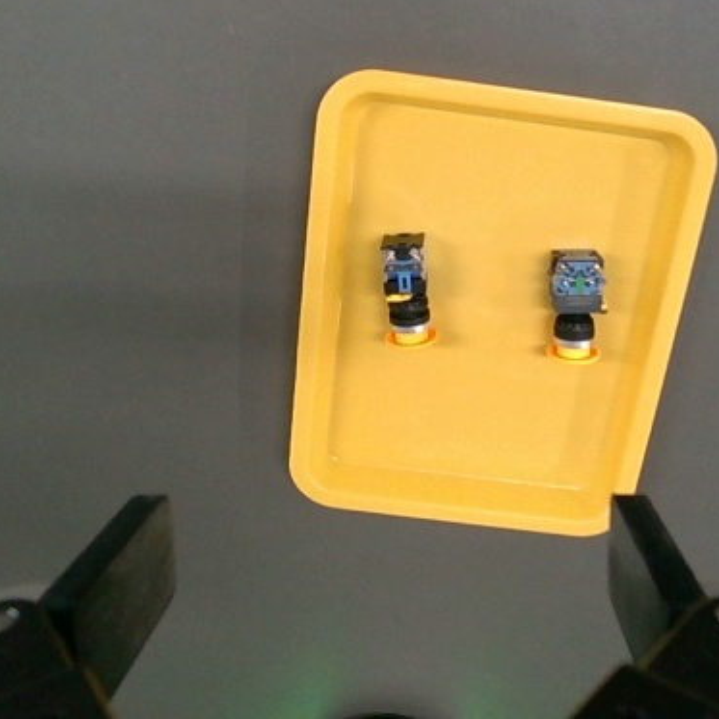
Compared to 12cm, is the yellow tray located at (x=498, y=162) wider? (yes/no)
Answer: yes
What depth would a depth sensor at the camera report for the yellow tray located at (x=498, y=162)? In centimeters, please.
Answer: 52.0cm
